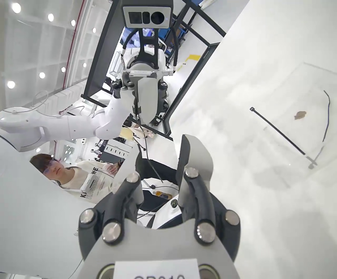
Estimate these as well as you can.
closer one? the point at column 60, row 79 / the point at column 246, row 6 point at column 246, row 6
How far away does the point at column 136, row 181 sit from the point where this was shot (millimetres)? 82
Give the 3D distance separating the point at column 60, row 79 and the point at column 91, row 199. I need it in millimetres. 3998
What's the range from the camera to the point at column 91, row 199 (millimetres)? 782
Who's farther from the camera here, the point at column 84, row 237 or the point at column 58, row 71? point at column 58, row 71
